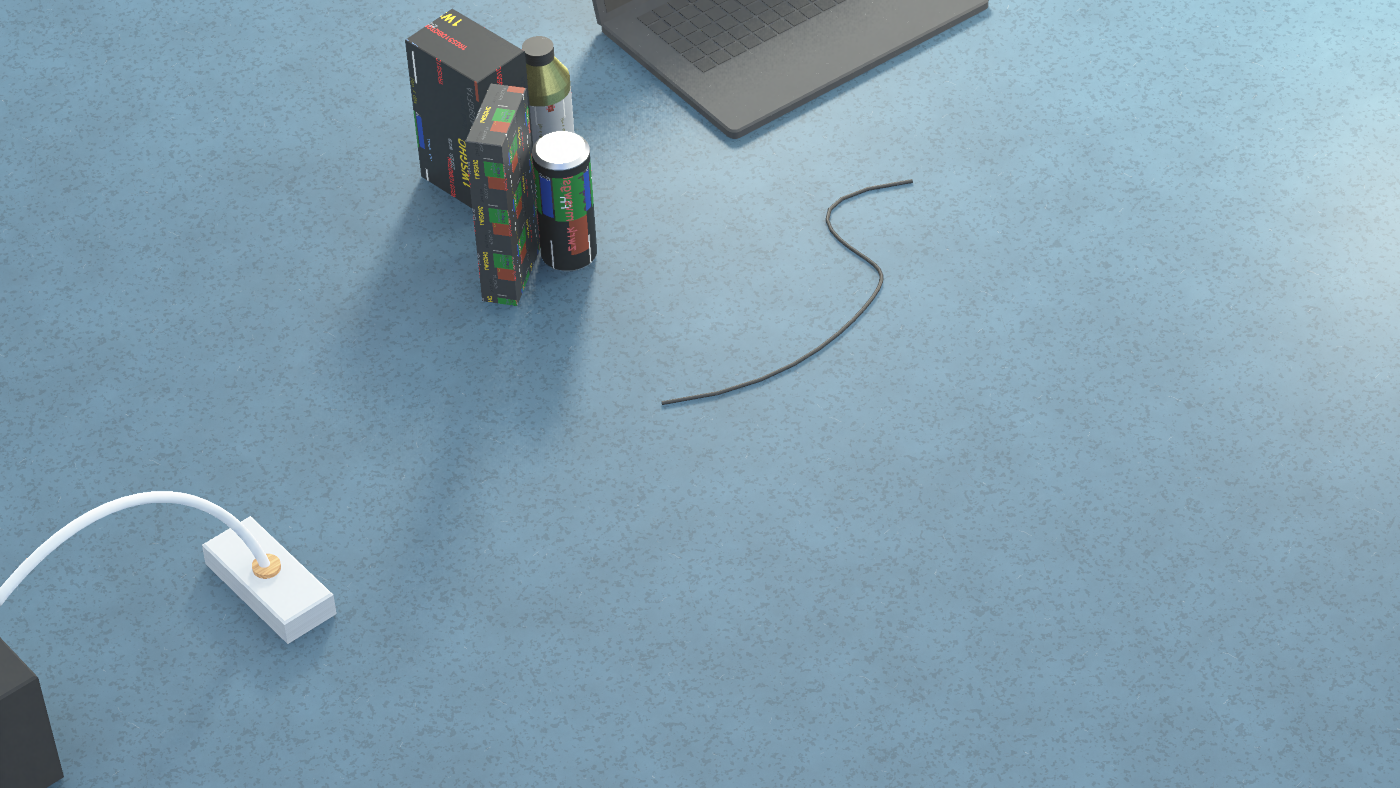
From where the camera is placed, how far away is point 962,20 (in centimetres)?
347.5

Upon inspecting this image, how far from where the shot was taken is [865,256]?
10.604ft

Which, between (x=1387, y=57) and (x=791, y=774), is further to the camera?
(x=1387, y=57)

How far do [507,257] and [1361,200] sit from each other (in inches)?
31.94

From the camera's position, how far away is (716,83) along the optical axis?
3.405 metres

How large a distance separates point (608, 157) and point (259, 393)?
44.2 centimetres

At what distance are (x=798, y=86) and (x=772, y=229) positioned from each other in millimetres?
197

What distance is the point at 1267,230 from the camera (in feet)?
10.644

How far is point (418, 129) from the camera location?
3.292m

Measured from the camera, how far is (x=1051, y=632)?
9.515 feet

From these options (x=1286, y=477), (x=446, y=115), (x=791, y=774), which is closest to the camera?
(x=791, y=774)

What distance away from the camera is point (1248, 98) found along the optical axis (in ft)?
11.091

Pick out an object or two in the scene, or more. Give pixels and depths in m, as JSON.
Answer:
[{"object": "can", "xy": [564, 201], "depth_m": 3.169}]

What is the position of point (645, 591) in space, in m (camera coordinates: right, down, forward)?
(-0.046, 0.168, 2.948)

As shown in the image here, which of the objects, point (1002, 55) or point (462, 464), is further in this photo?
point (1002, 55)

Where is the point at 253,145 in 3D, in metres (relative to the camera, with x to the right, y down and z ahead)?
(-0.437, -0.243, 3.381)

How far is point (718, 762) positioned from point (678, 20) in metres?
0.947

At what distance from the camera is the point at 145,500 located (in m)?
2.795
